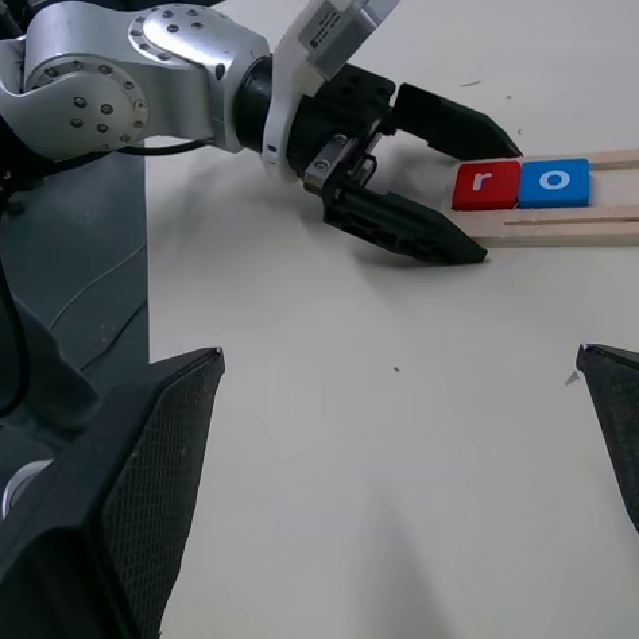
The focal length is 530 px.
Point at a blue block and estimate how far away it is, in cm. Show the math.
Location: (550, 184)
Endpoints: (520, 185), (589, 182)
Apparent size = sqrt((589 - 520)**2 + (185 - 182)**2) = 69 px
Physical size ~ 3.1 cm
Depth = focal length * physical size / apparent size = 530 * 3.1 / 69 = 23.8 cm
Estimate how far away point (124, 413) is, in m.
0.070
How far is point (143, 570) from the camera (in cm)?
6.6
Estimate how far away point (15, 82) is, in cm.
25.1
